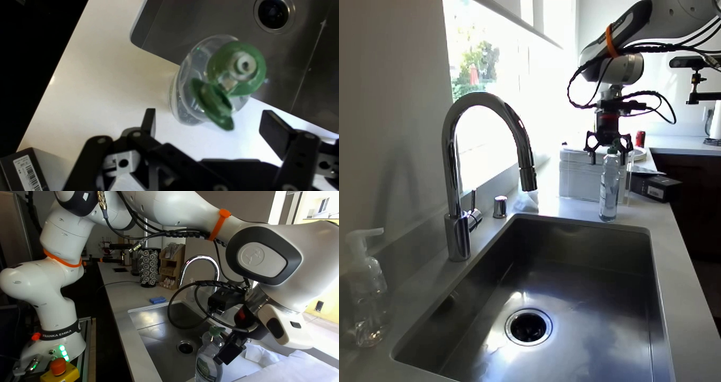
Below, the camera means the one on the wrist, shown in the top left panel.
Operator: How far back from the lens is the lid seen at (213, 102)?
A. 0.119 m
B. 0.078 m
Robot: B
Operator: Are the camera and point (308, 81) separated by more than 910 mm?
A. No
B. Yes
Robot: A
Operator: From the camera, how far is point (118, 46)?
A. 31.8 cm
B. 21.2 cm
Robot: A
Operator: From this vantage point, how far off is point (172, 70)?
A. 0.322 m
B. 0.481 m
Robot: A
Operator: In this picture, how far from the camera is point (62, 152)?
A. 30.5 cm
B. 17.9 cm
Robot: A
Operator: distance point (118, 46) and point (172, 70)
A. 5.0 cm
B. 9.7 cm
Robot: B
